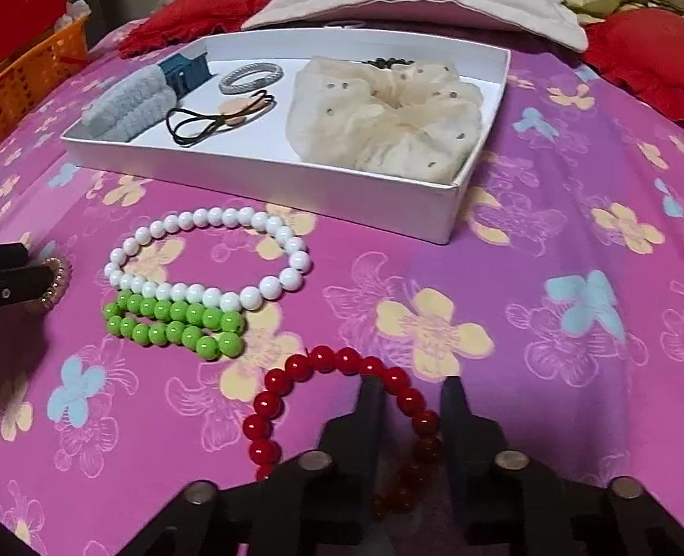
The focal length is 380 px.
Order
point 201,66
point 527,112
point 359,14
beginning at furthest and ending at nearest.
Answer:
point 359,14
point 201,66
point 527,112

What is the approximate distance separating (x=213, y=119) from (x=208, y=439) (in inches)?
8.73

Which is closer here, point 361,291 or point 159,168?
point 361,291

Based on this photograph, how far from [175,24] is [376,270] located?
24.27 inches

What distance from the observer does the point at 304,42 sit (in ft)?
1.052

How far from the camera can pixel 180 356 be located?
0.146 m

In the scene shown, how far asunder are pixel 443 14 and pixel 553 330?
39.7 cm

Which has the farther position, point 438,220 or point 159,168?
point 159,168

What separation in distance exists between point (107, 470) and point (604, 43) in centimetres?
57.2

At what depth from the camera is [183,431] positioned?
0.127m

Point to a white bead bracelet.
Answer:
(217,215)

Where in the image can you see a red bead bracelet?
[278,384]

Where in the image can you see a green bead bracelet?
[173,326]

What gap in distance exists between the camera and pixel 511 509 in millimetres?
57

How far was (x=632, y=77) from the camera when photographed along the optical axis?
0.892ft

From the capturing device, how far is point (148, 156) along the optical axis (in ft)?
0.676

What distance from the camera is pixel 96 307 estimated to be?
16.9 cm

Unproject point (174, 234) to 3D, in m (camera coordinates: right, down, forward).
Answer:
(-0.093, -0.024, 0.193)

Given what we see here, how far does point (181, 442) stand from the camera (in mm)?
123

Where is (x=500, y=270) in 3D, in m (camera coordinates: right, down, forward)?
(0.069, -0.004, 0.154)
